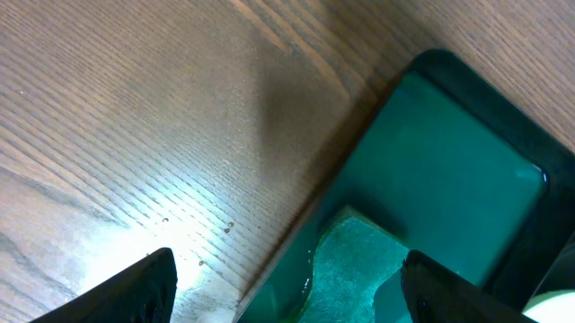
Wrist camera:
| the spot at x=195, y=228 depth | 23 centimetres |
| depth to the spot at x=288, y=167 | 24 centimetres |
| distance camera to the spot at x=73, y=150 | 21 centimetres |
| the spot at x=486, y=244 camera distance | 26 centimetres |
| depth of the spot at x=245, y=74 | 23 centimetres |
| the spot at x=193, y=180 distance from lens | 23 centimetres |
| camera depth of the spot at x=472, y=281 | 26 centimetres |
